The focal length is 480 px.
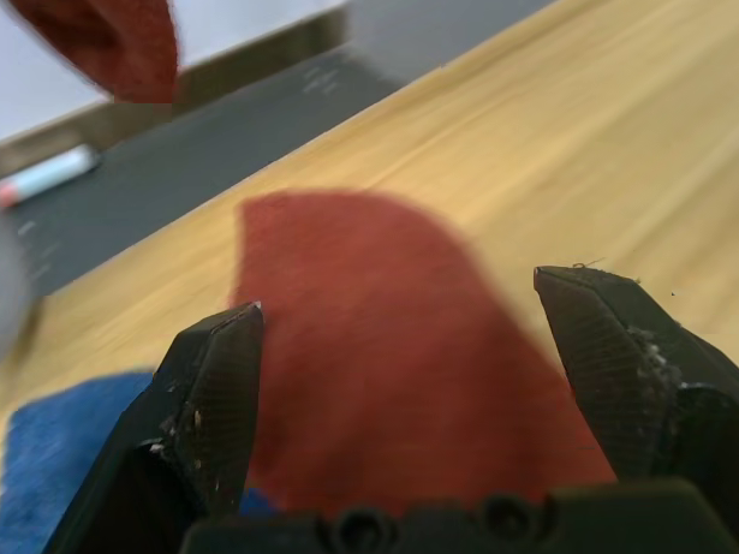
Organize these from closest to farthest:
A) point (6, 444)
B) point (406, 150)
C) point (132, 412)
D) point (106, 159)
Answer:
point (132, 412) → point (6, 444) → point (406, 150) → point (106, 159)

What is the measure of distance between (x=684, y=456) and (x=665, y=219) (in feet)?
0.398

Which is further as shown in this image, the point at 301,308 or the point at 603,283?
the point at 301,308

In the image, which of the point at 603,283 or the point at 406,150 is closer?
the point at 603,283

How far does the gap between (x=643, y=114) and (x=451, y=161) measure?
3.15 inches

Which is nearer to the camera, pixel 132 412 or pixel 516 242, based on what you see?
pixel 132 412

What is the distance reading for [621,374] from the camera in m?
0.072

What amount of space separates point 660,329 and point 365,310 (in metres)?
0.079

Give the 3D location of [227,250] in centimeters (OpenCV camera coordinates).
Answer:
(-4.5, -0.8, 14.9)

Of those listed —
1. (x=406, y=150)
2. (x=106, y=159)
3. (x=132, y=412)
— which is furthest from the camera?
(x=106, y=159)

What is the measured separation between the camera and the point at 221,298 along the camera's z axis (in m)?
0.142

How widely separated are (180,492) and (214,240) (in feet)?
0.322

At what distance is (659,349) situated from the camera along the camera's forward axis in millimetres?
67

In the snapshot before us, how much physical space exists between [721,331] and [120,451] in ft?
0.528

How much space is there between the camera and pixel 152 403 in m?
0.068

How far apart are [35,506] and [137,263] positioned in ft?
0.241

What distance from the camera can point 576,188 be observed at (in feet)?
0.541

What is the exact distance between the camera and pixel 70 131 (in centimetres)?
89.1

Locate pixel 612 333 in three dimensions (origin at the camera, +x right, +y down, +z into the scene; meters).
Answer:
(0.038, 0.009, 0.075)

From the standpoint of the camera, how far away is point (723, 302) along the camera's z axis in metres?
0.147

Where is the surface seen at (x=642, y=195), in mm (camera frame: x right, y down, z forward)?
(95, -28, 164)

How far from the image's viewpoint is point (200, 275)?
0.147 m

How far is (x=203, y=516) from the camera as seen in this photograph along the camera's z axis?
0.222ft
